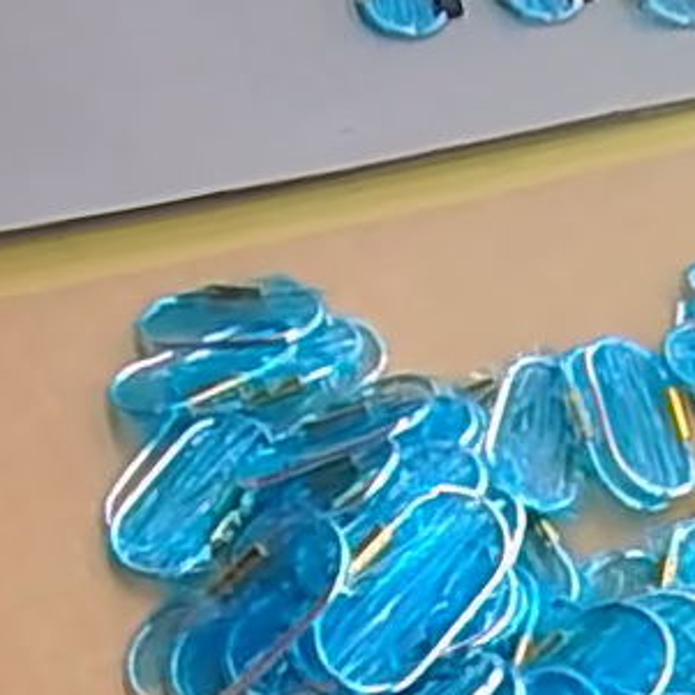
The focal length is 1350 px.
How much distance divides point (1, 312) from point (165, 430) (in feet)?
0.26

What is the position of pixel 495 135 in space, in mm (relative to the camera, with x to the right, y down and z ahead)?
(53, -75, 483)

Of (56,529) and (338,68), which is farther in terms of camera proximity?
(338,68)

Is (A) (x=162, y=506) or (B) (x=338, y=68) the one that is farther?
(B) (x=338, y=68)

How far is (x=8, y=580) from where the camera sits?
0.37 meters

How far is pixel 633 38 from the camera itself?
0.51 meters

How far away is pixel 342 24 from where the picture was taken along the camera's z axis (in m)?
0.51

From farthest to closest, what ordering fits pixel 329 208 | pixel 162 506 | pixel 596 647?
pixel 329 208
pixel 162 506
pixel 596 647

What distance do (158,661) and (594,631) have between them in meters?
0.11

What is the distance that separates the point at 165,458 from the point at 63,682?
70 mm

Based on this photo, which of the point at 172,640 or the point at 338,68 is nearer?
the point at 172,640

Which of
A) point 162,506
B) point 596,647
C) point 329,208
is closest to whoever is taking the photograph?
point 596,647

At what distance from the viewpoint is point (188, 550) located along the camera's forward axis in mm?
372

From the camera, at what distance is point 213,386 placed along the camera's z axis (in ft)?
1.30

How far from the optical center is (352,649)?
0.33 metres

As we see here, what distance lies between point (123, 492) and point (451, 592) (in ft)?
0.34

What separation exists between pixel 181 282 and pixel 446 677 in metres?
0.17

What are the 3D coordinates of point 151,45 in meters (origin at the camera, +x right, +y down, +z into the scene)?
(-0.070, -0.107, 0.489)

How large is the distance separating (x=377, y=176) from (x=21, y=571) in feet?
0.60

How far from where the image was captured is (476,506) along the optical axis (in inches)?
13.49

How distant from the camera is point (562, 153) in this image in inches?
19.00

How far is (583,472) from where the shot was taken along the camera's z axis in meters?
0.39

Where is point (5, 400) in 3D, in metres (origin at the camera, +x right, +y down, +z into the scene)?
(-0.103, 0.016, 0.410)
